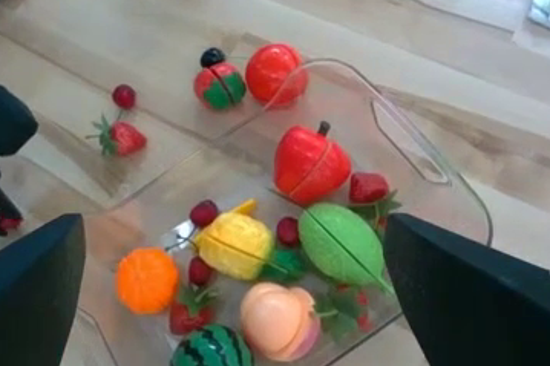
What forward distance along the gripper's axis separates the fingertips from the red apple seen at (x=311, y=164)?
About 256 millimeters.
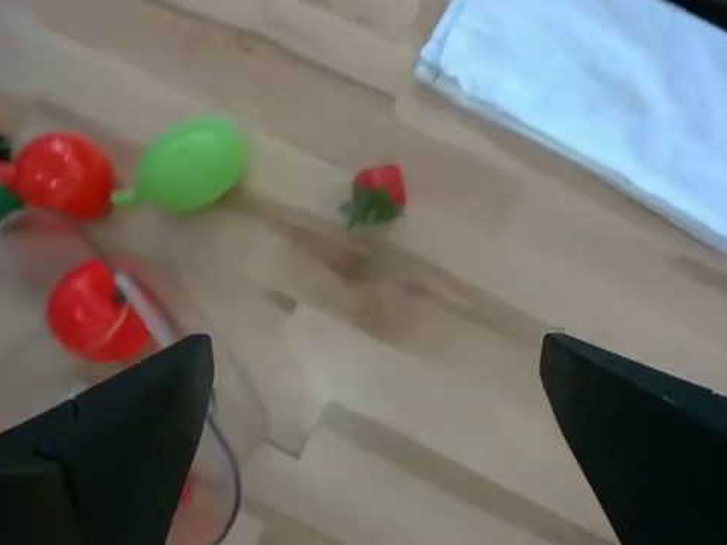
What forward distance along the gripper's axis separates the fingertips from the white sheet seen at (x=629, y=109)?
About 221 millimeters.
